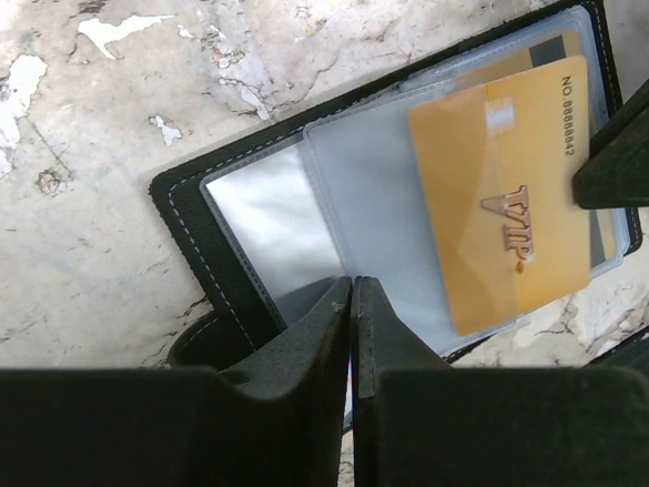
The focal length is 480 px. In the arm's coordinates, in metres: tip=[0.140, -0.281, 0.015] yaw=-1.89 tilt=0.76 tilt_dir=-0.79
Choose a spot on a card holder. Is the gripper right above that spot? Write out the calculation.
Card holder: at (256, 304)
Going straight down, the gripper lands at: (345, 279)
Error right in the image ≈ -0.029 m
Error up in the image ≈ -0.001 m
Image right, in the arm's axes = (cos(yaw), sin(yaw)) = (cos(-1.89), sin(-1.89)) = (-0.314, -0.949)
Image up, in the arm's axes = (-sin(yaw), cos(yaw)) = (0.949, -0.314)
Move = error right · image right + error up · image up = -0.029 · (-0.314, -0.949) + (-0.001) · (0.949, -0.314) = (0.008, 0.028) m
Target = tip + move = (0.140, -0.281) + (0.008, 0.028) = (0.148, -0.253) m
Distance to move = √(0.008² + 0.028²) = 0.029 m
Lined up (within 0.02 m)? 0.029 ≥ 0.02, so no
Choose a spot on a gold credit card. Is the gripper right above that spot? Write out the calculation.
Gold credit card: at (564, 46)
Going straight down, the gripper lands at: (345, 279)
Error right in the image ≈ 0.069 m
Error up in the image ≈ 0.074 m
Image right, in the arm's axes = (cos(yaw), sin(yaw)) = (cos(-1.89), sin(-1.89)) = (-0.314, -0.949)
Image up, in the arm's axes = (-sin(yaw), cos(yaw)) = (0.949, -0.314)
Move = error right · image right + error up · image up = 0.069 · (-0.314, -0.949) + 0.074 · (0.949, -0.314) = (0.049, -0.089) m
Target = tip + move = (0.140, -0.281) + (0.049, -0.089) = (0.189, -0.370) m
Distance to move = √(0.049² + (-0.089)²) = 0.102 m
Lined up (within 0.02 m)? 0.102 ≥ 0.02, so no
